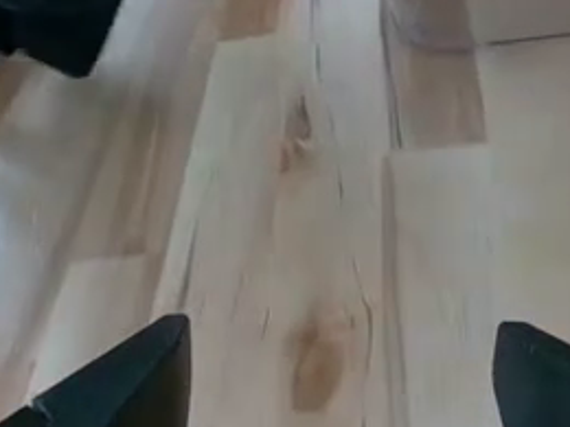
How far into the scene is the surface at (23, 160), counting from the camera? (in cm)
36 cm.
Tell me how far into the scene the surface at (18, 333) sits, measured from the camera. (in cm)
28 cm.
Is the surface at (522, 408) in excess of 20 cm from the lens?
Nope.
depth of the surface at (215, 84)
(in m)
0.36 m.
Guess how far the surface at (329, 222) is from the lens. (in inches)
11 in.
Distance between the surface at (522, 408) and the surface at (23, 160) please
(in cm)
32 cm.
